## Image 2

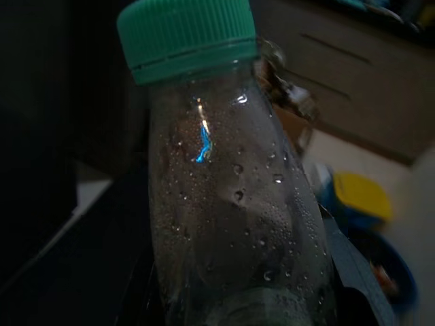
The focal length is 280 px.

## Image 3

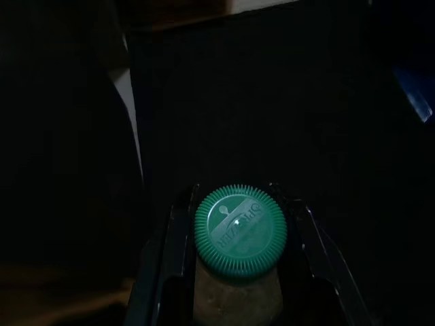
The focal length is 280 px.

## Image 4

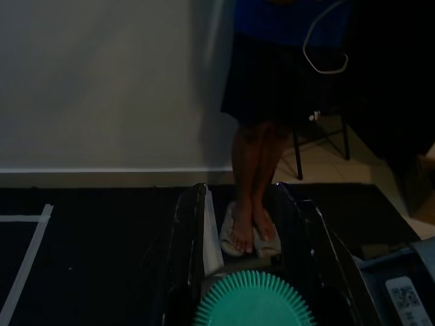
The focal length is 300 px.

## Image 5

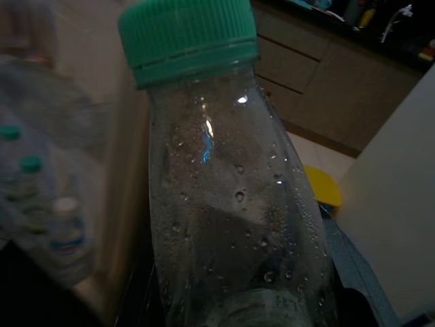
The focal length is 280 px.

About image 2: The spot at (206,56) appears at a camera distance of 6cm.
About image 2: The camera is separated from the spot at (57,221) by 87cm.
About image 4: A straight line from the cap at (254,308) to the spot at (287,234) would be 3cm long.
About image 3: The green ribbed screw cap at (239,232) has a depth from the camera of 8cm.
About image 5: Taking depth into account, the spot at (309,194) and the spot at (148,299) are 5cm apart.
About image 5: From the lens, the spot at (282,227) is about 7cm away.
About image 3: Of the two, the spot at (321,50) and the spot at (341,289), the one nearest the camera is the spot at (341,289).
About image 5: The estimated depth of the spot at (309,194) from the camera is 7cm.
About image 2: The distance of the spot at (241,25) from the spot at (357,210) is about 111cm.
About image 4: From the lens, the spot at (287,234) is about 9cm away.
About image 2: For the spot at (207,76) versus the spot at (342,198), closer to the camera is the spot at (207,76).
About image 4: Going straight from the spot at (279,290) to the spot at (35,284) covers 121cm.
